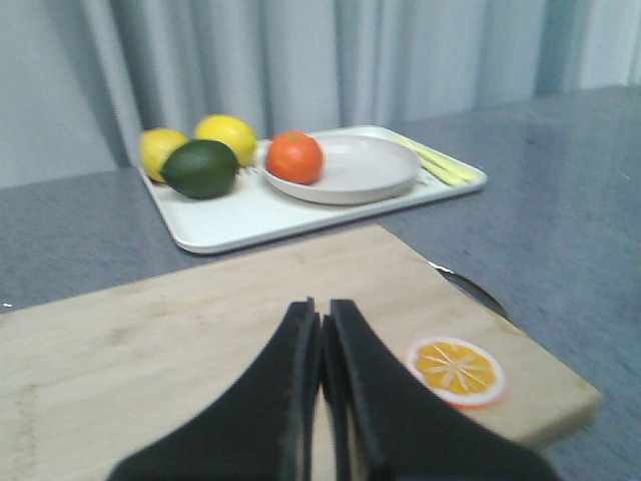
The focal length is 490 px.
Is pixel (220, 31) set back farther from the camera than pixel (186, 270)?
Yes.

Distance of pixel (130, 79) from the lens? (in centimetres)
About 65 cm.

How far from the camera would you say pixel (597, 202) is? (in centimetres)
About 56 cm.

Taking depth into account, what's the distance between pixel (220, 31) and pixel (142, 72)? (in centimetres)
About 12 cm.

Between pixel (427, 295) and pixel (186, 270), how far is it? (in centimetres)
About 20 cm.

Pixel (142, 72) — depth? (in centimetres)
About 67 cm.

